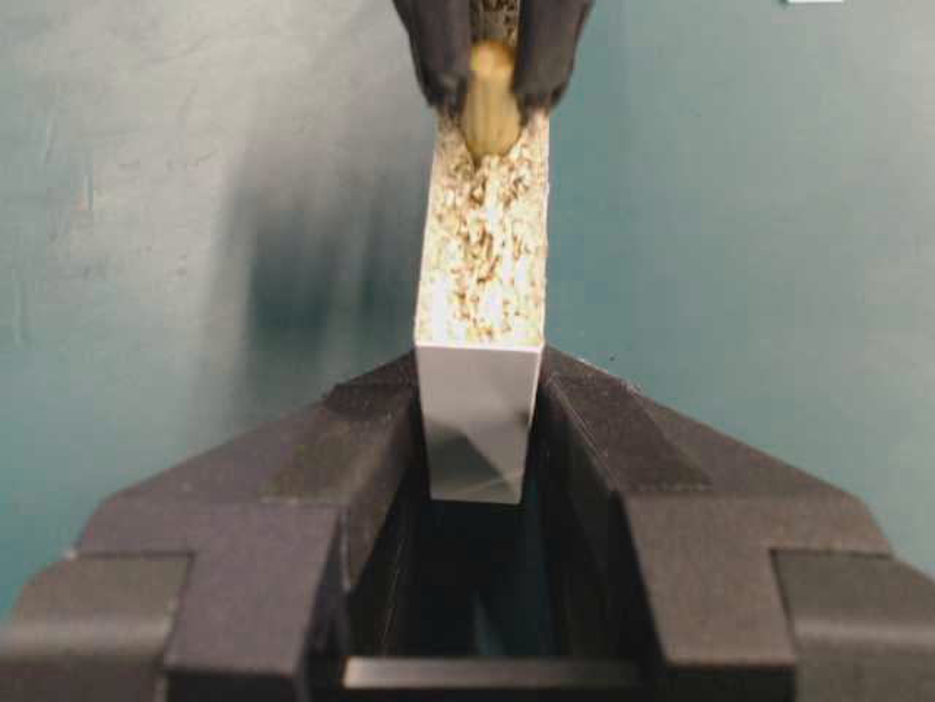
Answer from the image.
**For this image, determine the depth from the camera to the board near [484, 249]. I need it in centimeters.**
It's about 11.8 cm away.

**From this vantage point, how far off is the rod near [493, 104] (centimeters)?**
The camera is 11.7 cm from the rod near [493, 104].

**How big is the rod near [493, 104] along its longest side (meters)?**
Looks like 0.014 m.

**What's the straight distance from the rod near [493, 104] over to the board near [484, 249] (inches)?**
roughly 0.7 in

